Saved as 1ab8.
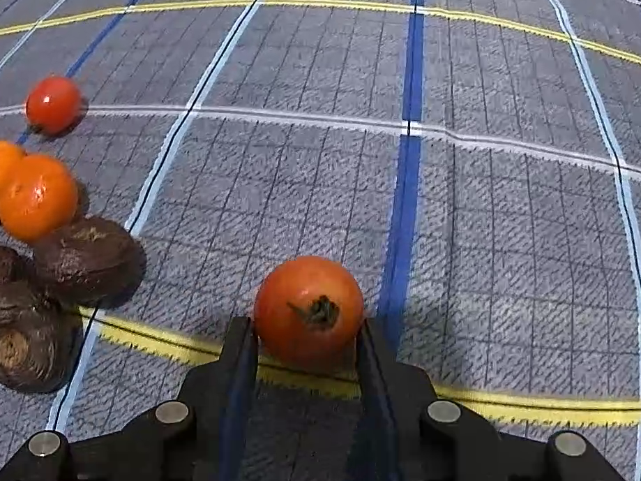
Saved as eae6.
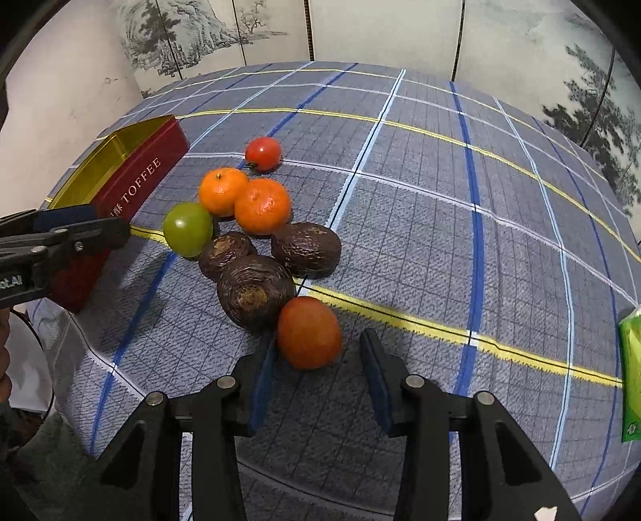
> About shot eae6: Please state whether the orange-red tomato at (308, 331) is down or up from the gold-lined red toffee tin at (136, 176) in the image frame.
down
